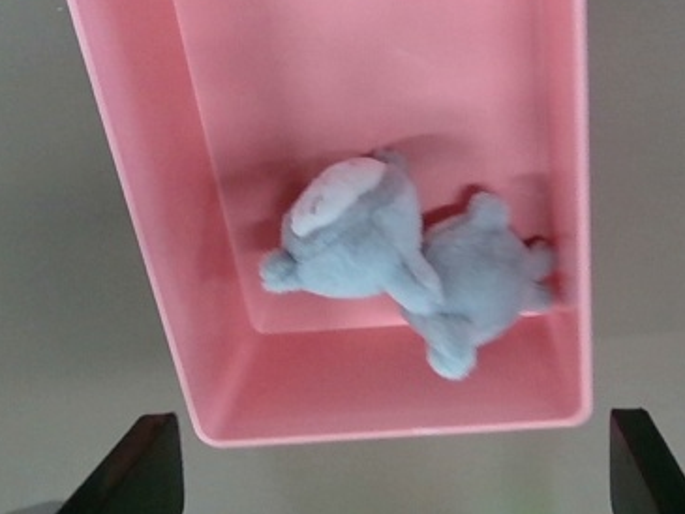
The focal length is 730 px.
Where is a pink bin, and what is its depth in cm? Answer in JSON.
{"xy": [278, 29], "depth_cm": 44.4}
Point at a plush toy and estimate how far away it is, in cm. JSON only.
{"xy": [353, 229], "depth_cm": 40.8}
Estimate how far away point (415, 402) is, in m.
0.464
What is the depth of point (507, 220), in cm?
45.4
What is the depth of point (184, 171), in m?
0.447
